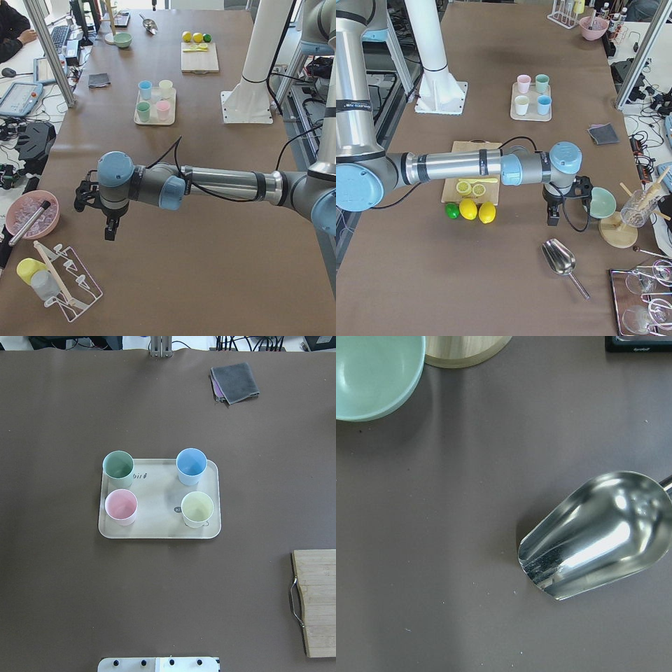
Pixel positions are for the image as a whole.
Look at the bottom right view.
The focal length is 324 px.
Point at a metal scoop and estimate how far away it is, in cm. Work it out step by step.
Pixel: (600, 535)
Edge pixels: (593, 479), (628, 576)
Size in the image = √((628 − 593)² + (576 − 479)²) = 103 px
Physical size ≈ 10.0 cm
Depth = focal length × physical size / size in the image = 324 × 10.0 / 103 = 31.5 cm
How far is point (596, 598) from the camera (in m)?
0.337
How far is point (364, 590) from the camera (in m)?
0.341
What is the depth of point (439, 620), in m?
0.340
